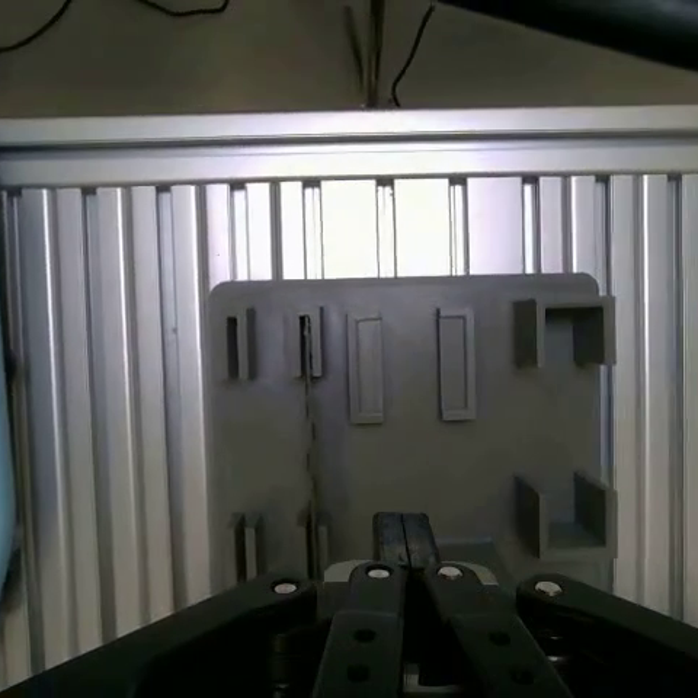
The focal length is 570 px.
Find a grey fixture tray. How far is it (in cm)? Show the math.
Pixel: (457, 386)
Edge pixels: (211, 433), (600, 429)
Size in pixels = sqrt((600 - 211)**2 + (433 - 429)**2) = 389 px
Actual size ~ 21.0 cm
Depth = focal length * actual size / size in pixels = 570 * 21.0 / 389 = 30.8 cm
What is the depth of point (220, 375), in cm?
28.4
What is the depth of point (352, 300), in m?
0.302
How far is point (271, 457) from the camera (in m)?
0.304
